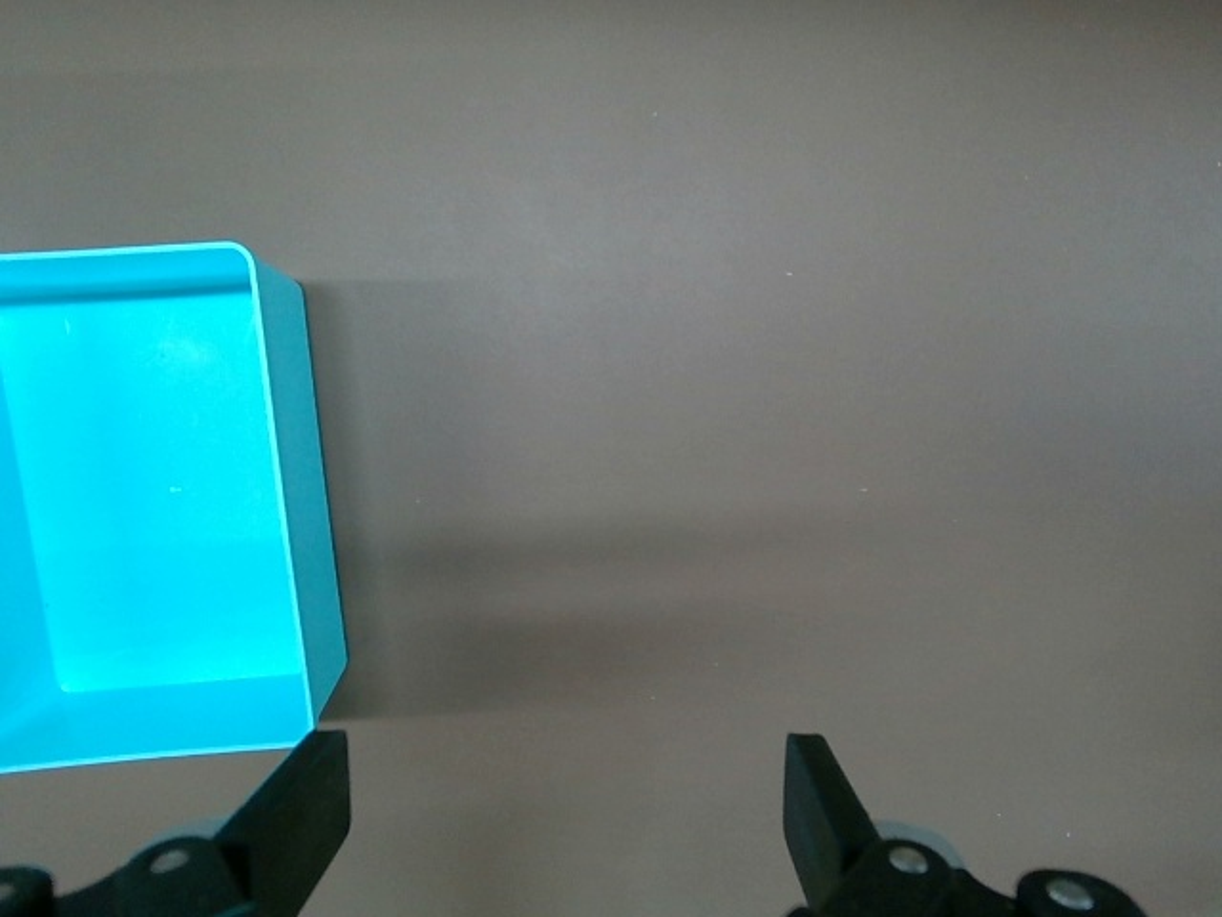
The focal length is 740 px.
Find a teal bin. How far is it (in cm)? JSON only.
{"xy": [172, 621], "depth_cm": 56.9}
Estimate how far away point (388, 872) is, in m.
0.607
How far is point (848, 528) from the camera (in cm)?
58.5
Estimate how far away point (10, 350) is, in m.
0.535
